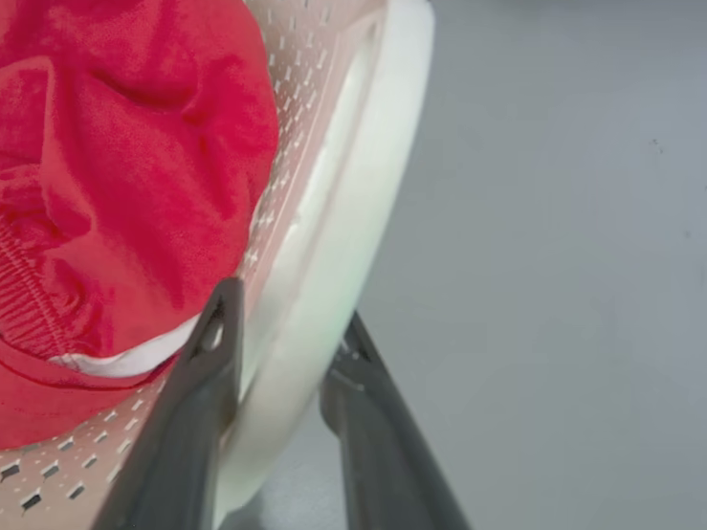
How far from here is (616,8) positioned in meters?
0.52

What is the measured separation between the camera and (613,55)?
1.684ft

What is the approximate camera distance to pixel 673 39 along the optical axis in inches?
21.18

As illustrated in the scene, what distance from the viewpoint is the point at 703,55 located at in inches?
21.52

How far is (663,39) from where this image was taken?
535 millimetres

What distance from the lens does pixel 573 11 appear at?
505 mm

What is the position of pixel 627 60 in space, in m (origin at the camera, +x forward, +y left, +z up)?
(0.516, -0.272, 0.206)

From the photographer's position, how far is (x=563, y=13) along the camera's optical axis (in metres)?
0.50

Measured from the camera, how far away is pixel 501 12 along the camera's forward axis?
1.528 ft

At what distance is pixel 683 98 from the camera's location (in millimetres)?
521
